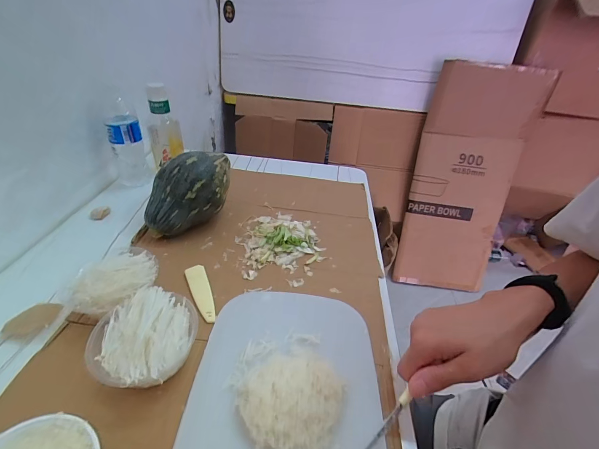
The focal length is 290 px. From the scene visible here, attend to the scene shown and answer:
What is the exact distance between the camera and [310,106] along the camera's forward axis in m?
1.224

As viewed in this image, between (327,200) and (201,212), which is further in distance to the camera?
(327,200)

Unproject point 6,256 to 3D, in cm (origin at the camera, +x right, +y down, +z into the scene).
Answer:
(-44.3, 4.8, 44.4)

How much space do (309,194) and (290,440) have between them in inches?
18.77

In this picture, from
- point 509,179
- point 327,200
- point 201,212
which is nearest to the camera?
point 201,212

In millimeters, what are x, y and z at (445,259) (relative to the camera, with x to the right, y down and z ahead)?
(670, 161, 1347)

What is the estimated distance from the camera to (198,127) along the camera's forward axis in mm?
1173

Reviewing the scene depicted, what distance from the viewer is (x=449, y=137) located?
120.0cm

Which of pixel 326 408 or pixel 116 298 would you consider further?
pixel 116 298

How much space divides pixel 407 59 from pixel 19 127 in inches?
43.93

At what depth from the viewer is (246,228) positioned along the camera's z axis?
22.37 inches

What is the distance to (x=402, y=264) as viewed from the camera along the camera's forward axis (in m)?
1.375

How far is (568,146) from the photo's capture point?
120.6cm

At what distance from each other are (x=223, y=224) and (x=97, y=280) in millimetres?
246

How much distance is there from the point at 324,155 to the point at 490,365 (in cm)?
147.4

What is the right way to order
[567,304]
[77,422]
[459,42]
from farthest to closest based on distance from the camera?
1. [459,42]
2. [567,304]
3. [77,422]

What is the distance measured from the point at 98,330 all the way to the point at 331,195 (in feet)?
1.649

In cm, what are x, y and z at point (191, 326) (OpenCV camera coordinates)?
(-13.0, 12.3, 35.5)

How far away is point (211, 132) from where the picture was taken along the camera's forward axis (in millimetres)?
1220

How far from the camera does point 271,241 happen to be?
522mm

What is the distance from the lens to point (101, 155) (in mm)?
605

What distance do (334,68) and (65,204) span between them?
1.038m

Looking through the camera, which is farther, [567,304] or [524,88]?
[524,88]
